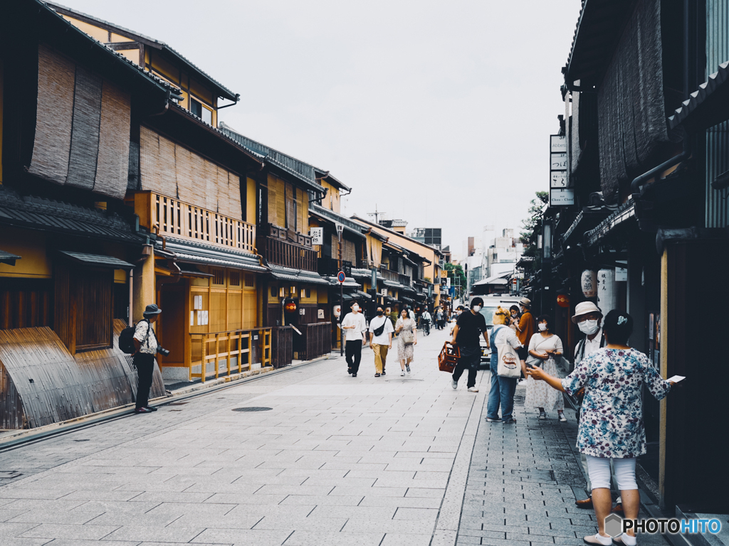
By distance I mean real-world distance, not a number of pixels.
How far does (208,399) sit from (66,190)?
16.4 feet

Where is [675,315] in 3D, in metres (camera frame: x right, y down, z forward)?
(2.67, 0.36, 5.49)

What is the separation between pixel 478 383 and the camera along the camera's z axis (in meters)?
16.3

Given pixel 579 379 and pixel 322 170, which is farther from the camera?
pixel 322 170

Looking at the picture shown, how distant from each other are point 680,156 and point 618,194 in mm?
4171

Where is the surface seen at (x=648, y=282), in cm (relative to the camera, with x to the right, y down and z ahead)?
(443, 15, 997)

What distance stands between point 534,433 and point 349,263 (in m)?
26.0

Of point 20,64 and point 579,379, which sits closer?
point 579,379

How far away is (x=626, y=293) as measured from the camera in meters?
12.0

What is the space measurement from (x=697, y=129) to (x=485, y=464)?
4.38 m

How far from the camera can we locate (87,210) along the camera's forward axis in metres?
11.7

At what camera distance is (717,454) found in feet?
17.5

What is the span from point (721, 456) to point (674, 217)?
2.97 metres

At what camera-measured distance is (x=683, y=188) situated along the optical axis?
21.9 ft

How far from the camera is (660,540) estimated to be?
5.14 meters

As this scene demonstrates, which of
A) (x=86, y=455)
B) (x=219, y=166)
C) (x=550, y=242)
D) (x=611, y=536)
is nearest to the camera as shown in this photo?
(x=611, y=536)

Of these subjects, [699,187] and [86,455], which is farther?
[86,455]

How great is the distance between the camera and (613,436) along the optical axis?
16.1 ft

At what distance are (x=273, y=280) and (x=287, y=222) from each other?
3223mm

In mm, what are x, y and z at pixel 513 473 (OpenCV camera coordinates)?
(1686, 2265, 7223)

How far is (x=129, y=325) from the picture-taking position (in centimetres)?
1309

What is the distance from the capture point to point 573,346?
1927cm

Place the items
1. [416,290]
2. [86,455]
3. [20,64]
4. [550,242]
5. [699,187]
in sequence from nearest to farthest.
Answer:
1. [699,187]
2. [86,455]
3. [20,64]
4. [550,242]
5. [416,290]
